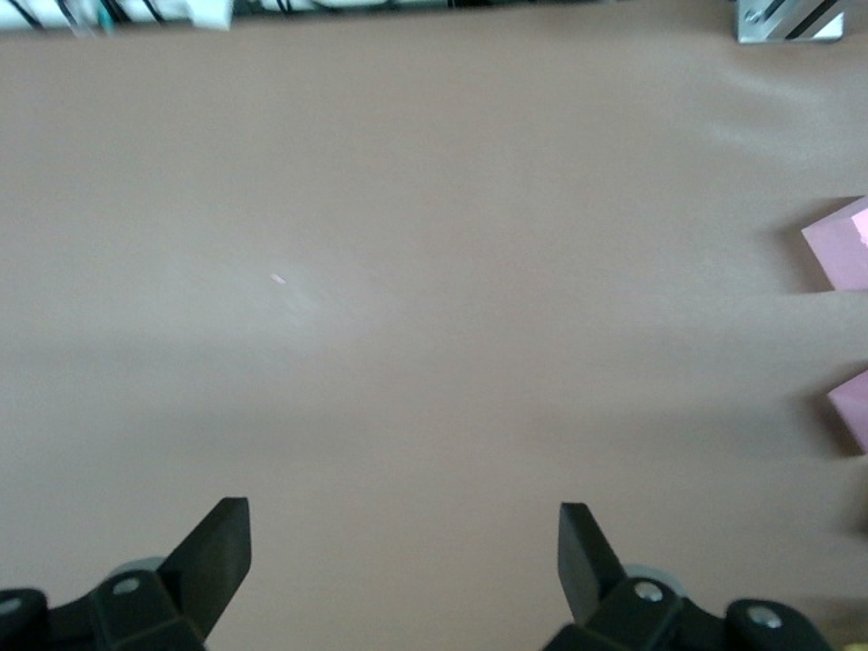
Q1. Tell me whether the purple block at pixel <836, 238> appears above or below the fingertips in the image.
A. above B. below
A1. A.

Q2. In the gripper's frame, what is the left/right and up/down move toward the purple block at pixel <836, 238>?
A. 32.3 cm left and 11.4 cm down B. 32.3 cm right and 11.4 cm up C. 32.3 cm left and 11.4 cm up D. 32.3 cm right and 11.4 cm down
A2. B.

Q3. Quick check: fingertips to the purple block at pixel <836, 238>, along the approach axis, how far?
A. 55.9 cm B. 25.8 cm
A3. B.

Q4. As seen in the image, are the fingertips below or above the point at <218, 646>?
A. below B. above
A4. B.

